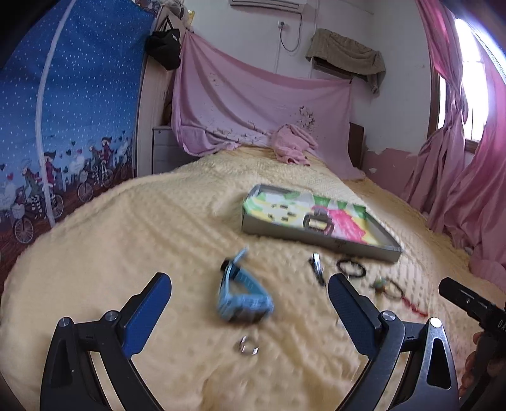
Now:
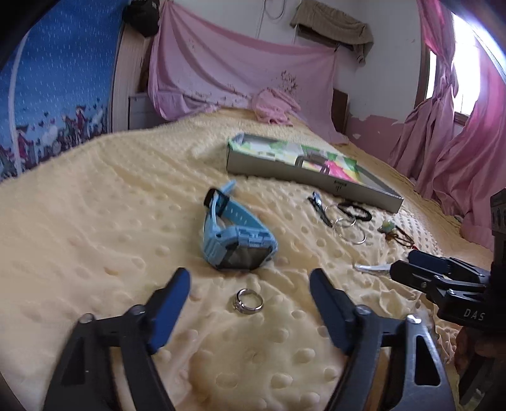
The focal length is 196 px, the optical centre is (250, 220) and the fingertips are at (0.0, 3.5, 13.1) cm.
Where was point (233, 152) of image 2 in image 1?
[247, 216]
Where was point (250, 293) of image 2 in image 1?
[250, 340]
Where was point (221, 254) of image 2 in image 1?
[230, 314]
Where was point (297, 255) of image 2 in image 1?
[288, 314]
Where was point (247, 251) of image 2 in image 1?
[250, 313]
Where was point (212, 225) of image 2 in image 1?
[225, 294]
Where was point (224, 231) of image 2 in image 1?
[233, 299]
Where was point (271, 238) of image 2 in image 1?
[267, 305]
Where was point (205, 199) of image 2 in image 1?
[221, 266]
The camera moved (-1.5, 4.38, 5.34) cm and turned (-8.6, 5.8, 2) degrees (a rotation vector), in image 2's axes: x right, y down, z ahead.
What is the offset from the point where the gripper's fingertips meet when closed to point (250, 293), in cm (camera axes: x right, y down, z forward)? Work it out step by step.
Same point in image 1: (250, 340)
Lens distortion: too large to triangulate
Estimated depth ≈ 13.4 cm
Right of the camera ≈ 0.0 cm
Down from the camera ≈ 5.2 cm
From the fingertips = (right, down, depth) - fingertips = (0.0, 5.2, 13.4) - (0.0, 3.5, 13.1) = (0.0, 1.7, 0.3) cm
Is that point where the fingertips would close? maybe
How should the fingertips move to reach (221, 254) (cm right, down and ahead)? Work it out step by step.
Same point in image 1: (230, 314)
Lens distortion: too large to triangulate
Estimated depth ≈ 13.7 cm
Right of the camera = (x - centre x) * depth / focal length = (221 - 250) * 13.7 / 196 = -2.0 cm
Down from the camera = (y - centre y) * depth / focal length = (254 - 220) * 13.7 / 196 = 2.4 cm
From the fingertips = (right, down, depth) - fingertips = (-2.0, 2.4, 13.7) - (0.0, 3.5, 13.1) = (-2.0, -1.1, 0.6) cm
Is that point where the fingertips would close? maybe
